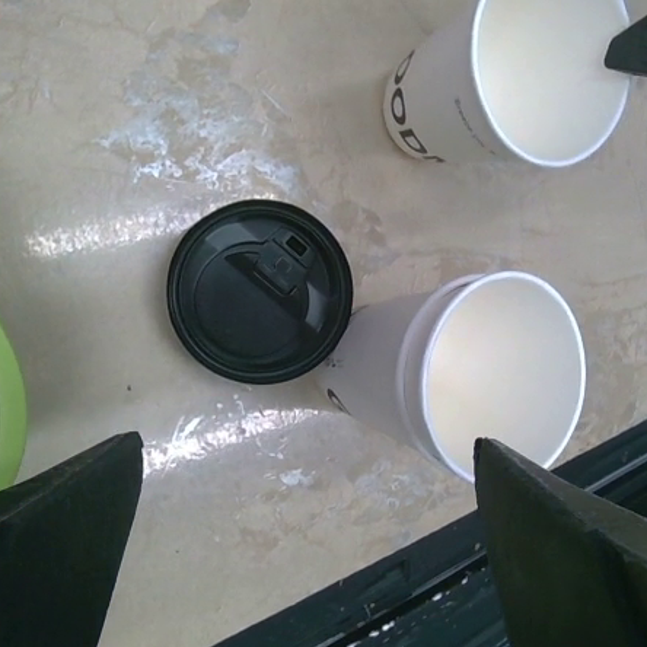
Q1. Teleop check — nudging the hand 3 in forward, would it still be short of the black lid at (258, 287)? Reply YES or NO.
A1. YES

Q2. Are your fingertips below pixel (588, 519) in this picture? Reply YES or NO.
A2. NO.

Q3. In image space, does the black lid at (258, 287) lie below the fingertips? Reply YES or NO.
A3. NO.

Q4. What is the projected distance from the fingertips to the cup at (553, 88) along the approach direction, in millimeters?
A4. 199 mm in the pointing direction.

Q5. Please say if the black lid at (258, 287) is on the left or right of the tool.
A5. Left, no doubt.

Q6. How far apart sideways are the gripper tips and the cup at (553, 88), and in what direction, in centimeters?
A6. About 11.5 cm right, I think.

